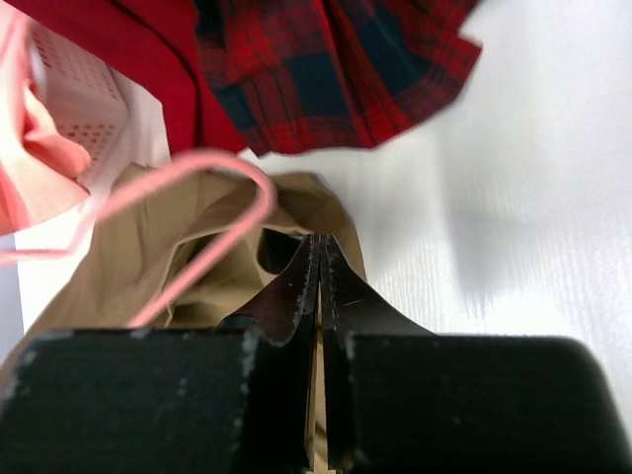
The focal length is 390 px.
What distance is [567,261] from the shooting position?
0.666ft

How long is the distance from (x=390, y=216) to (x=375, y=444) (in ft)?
0.774

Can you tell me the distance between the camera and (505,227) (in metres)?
0.222

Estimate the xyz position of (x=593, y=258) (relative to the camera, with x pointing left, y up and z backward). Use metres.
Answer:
(-0.141, -0.010, -0.196)

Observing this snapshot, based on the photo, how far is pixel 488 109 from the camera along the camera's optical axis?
23.3cm

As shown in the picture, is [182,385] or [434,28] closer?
[182,385]

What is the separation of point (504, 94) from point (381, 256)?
12.5cm

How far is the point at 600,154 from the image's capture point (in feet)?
0.651

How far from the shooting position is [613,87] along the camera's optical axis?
198 millimetres

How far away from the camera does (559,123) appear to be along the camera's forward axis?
0.211 metres

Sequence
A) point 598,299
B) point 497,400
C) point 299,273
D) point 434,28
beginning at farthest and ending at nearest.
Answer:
point 434,28 → point 598,299 → point 299,273 → point 497,400

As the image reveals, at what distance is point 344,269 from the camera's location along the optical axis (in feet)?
0.353

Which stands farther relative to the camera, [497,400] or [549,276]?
[549,276]

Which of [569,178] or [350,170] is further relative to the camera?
[350,170]

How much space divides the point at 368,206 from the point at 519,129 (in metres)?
0.105

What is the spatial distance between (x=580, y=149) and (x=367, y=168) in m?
0.127

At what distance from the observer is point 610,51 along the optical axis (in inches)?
7.88

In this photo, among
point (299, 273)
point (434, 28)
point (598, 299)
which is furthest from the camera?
point (434, 28)

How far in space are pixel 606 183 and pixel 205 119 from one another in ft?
0.889

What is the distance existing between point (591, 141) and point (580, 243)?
0.054m

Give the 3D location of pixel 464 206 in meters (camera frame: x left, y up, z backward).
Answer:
(-0.088, 0.020, -0.236)

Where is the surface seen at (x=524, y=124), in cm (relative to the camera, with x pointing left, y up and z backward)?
(-11.8, 6.6, -22.0)

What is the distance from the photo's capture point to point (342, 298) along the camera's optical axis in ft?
0.280
